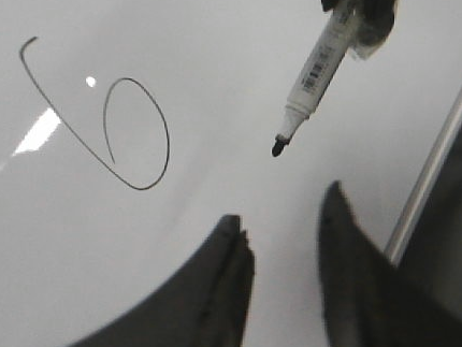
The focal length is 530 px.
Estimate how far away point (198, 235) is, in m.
0.381
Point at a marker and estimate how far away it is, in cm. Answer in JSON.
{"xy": [337, 37], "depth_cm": 24.2}
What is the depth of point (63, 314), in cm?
33.5
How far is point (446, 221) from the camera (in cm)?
123.4
